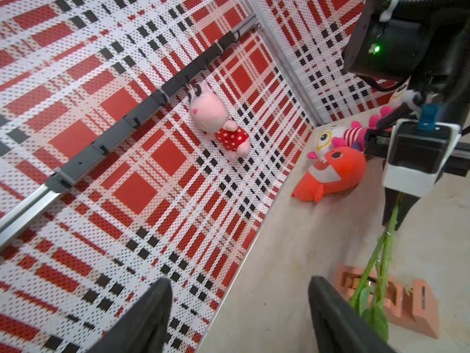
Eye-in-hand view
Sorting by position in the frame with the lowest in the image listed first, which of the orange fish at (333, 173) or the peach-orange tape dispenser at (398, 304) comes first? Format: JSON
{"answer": "the peach-orange tape dispenser"}
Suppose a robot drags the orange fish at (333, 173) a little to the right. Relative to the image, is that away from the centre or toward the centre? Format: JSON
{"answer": "away from the centre"}
